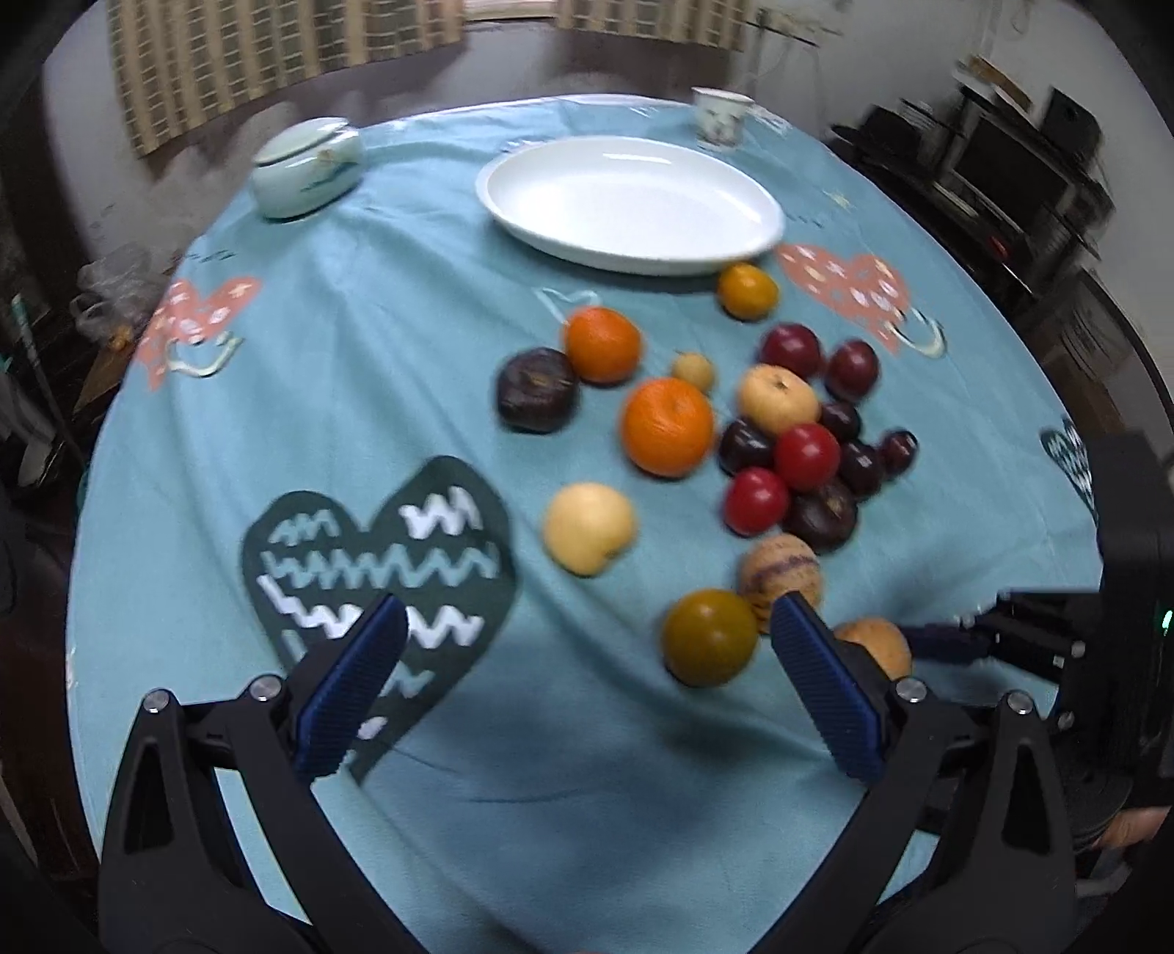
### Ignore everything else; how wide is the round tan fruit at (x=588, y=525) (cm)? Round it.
around 4 centimetres

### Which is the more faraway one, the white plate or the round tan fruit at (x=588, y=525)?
the white plate

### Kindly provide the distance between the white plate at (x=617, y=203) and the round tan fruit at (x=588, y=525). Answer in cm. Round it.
around 31 centimetres

